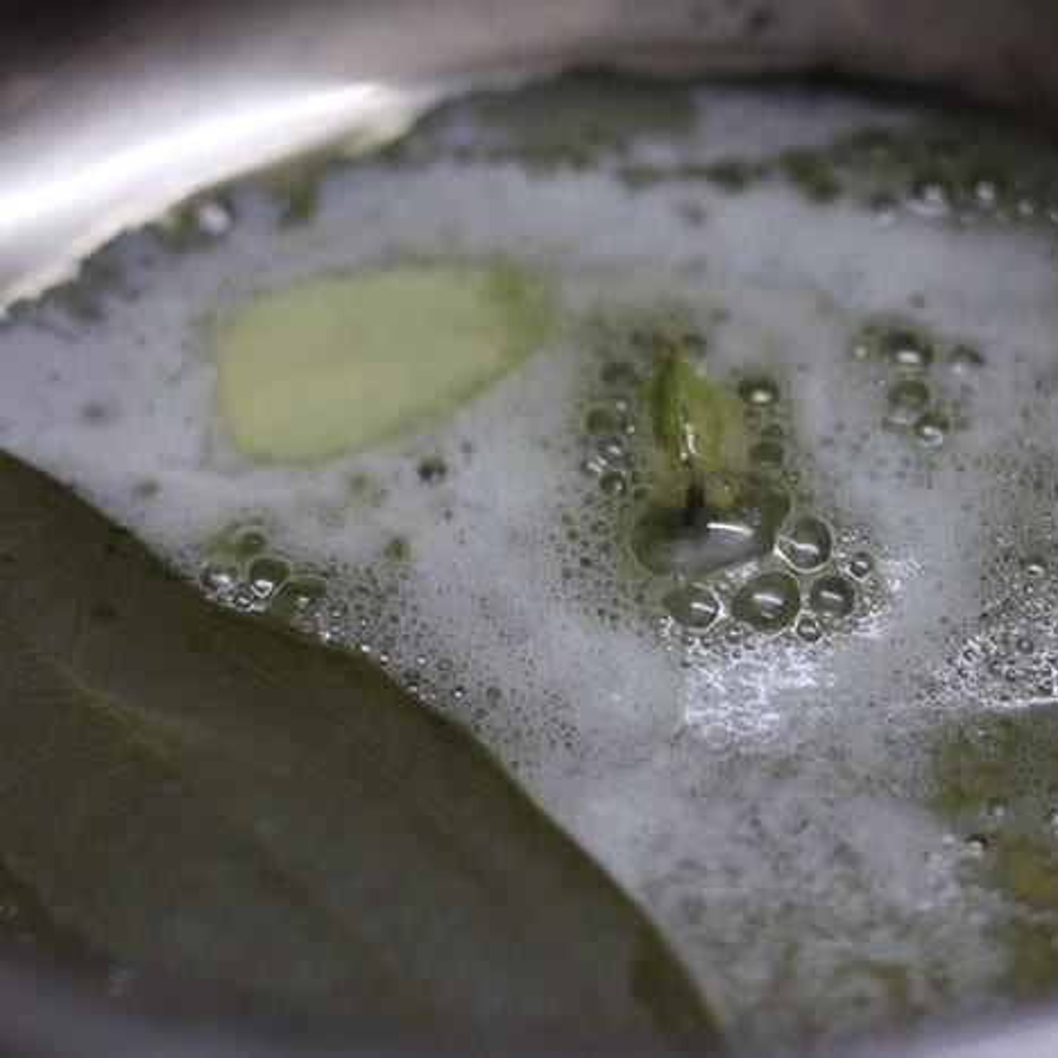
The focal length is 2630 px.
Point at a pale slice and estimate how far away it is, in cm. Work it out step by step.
Location: (370, 354)
Opposite edges: (216, 402), (549, 300)
Apparent span = √((549 - 216)² + (402 - 300)²) = 348 px
Physical span ≈ 2.5 cm
Distance from the camera = focal length · physical span / apparent span = 2630 · 2.5 / 348 = 18.9 cm
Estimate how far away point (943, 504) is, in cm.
17.8
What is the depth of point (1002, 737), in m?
0.167
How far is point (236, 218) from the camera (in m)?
0.200
